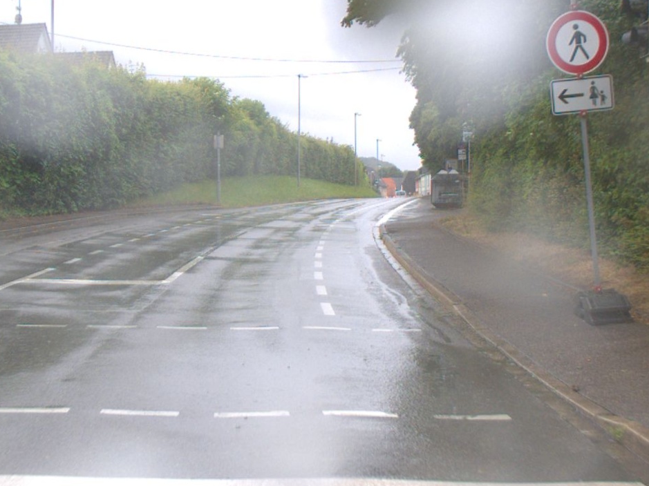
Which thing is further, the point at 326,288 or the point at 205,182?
the point at 205,182

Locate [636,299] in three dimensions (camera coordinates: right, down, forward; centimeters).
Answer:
(323, 55, 1179)

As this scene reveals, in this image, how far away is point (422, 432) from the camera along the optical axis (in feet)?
36.0

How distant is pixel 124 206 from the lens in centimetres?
4154

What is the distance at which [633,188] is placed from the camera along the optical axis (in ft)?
43.3

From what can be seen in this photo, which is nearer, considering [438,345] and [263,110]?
[438,345]

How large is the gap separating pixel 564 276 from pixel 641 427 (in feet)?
26.8

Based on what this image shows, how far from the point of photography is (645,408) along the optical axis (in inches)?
292

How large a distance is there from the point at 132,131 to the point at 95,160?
4.23 m

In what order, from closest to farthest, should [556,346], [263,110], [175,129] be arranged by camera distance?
[556,346]
[175,129]
[263,110]

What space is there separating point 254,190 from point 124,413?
54.0 metres

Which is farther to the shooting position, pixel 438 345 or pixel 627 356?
pixel 438 345

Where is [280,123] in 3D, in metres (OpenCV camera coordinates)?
(-3.02, -7.89, 77.30)

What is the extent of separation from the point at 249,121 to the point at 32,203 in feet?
106

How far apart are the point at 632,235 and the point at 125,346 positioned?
6.42 meters

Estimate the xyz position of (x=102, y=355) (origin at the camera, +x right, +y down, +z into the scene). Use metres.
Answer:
(-1.87, 0.90, 9.38)

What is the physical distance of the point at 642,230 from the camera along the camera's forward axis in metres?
13.2

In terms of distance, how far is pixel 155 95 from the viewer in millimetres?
43625

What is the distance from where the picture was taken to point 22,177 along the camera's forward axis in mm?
30878

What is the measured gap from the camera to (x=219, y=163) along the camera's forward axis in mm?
50835

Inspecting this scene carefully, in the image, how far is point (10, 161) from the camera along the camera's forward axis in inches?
1189

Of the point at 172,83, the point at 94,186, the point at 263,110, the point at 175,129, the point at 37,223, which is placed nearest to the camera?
the point at 37,223

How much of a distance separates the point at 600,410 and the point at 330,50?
4.91 m
